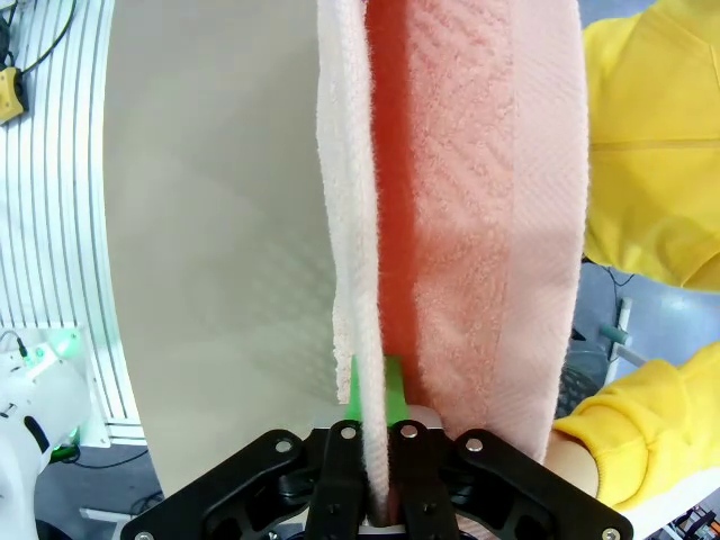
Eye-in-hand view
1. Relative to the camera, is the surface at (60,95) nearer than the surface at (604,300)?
yes
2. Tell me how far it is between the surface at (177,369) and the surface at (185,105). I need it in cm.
Roughly 32.5cm in a straight line.
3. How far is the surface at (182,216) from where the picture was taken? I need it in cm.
Close to 43.8cm.
